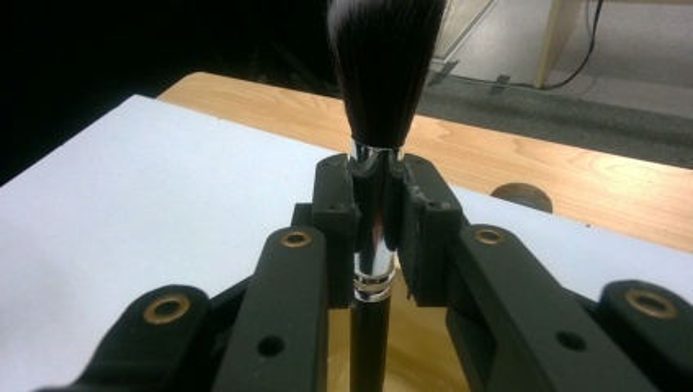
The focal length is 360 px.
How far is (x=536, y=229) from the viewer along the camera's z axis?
25.5cm

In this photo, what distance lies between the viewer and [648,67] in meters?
1.340

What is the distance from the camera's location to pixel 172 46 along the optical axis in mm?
1153

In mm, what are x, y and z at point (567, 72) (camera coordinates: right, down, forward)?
(893, -496, 1419)

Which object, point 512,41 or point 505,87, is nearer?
point 505,87

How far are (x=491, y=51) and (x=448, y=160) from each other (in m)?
1.534

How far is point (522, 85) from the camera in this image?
1429mm

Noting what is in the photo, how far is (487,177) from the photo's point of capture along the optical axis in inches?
12.77

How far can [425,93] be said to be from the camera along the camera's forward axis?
1.526 m

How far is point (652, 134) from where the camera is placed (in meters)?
1.142

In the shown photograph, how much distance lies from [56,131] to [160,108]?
26.31 inches

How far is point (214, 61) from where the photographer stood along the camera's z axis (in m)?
1.311

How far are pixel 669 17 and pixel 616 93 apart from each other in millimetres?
590

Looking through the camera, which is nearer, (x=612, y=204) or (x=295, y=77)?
(x=612, y=204)

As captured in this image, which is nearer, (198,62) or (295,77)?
(198,62)

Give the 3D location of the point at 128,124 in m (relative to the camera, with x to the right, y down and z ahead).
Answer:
(-0.295, -0.096, 0.478)

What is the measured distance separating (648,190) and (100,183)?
53.7 centimetres

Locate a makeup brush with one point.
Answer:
(376,164)
